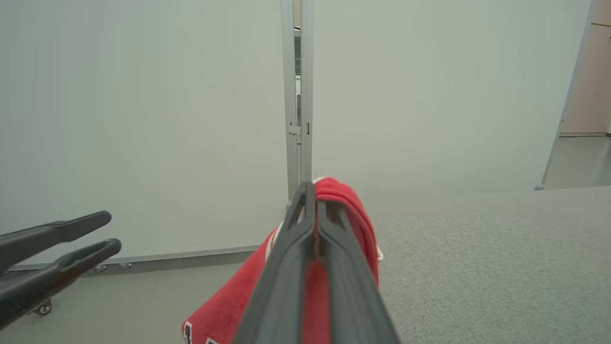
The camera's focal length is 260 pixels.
The spot at 413,25 or the spot at 520,288: which one is farther away from the camera?
The spot at 413,25.
Depth ordering question: the spot at 324,3 in front of the spot at 527,286 relative to the camera?
No.
How far do you reckon the spot at 324,3 is from the spot at 547,115? Report lengths in inches.
35.3 inches.
I need to know which of the spot at 56,40 and the spot at 547,115 is farther from the camera.
The spot at 547,115.
Camera-to-spot at 412,119 range? Report lengths in inches.
33.4 inches.
The spot at 520,288 and the spot at 527,286: distance? Report lengths in inches.
0.5 inches.
